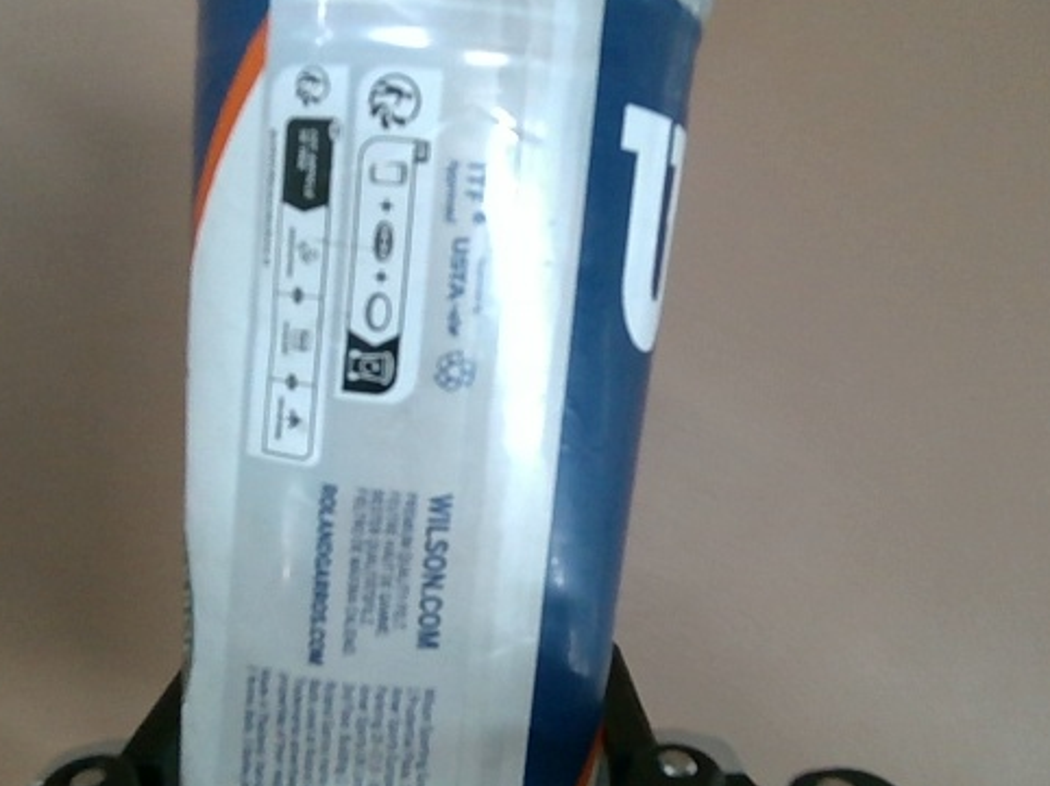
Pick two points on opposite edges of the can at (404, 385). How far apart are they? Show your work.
Actual span ≈ 6.3 cm
Endpoints: (188, 381), (645, 390)
Apparent span = √((645 - 188)² + (390 - 381)²) = 457 px
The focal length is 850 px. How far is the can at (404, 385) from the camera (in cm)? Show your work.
Distance from the camera = focal length × actual span / apparent span = 850 × 6.3 / 457 = 11.7 cm
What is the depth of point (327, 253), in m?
0.105
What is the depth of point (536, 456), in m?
0.112
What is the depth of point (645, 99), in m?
0.108
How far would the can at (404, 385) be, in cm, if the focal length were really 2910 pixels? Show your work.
Distance from the camera = focal length × actual span / apparent span = 2910 × 6.3 / 457 = 40.1 cm
